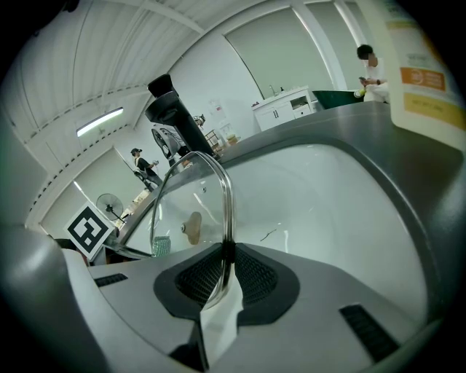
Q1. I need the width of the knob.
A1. 3.9cm

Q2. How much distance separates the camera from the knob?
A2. 21.9cm

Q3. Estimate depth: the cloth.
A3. 18.8cm

